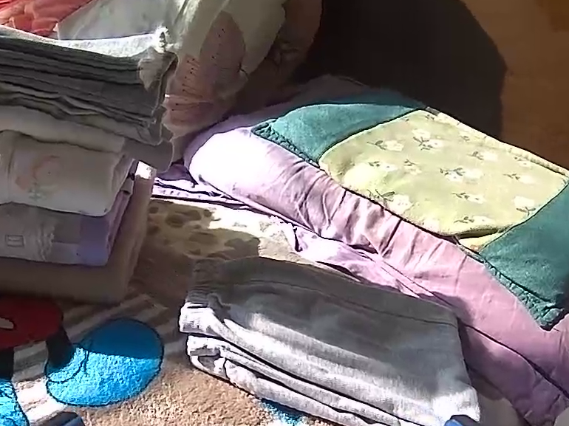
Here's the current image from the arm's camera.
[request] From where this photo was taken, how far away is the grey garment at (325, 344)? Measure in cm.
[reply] It's roughly 42.4 cm from the lens.
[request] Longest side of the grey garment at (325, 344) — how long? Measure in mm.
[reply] Best guess, 241 mm.
